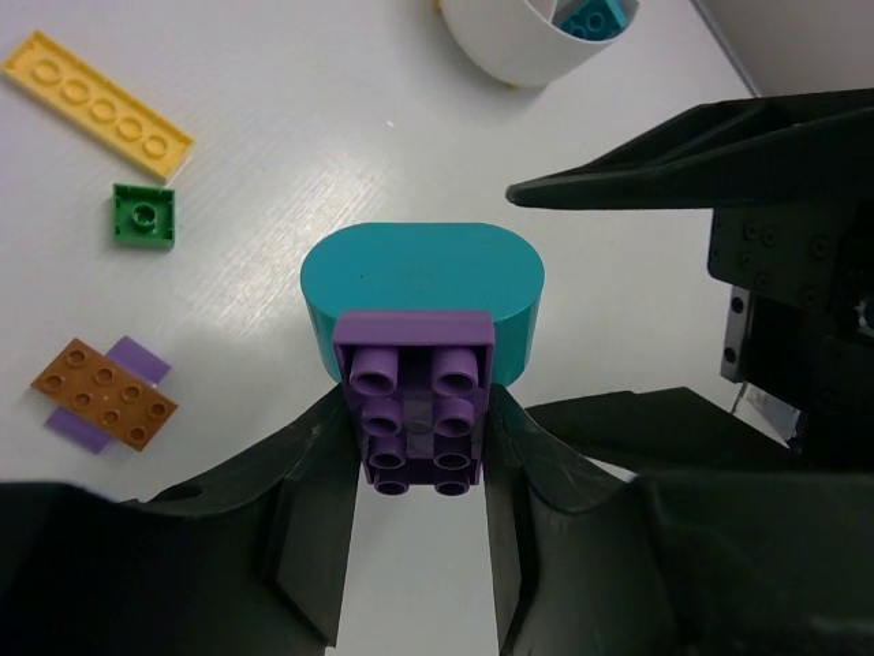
the purple brick at (414, 368) width across: 3.0 centimetres
